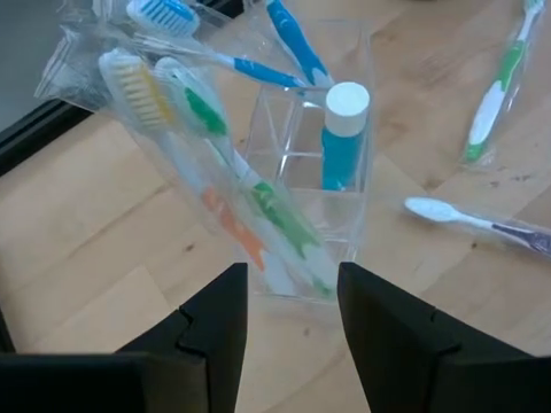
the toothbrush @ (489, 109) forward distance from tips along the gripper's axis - 182 mm
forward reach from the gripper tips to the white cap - 106 mm
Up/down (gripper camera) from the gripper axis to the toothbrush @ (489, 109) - up
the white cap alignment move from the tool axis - 37 mm right; 44 mm up
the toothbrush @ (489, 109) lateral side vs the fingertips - right
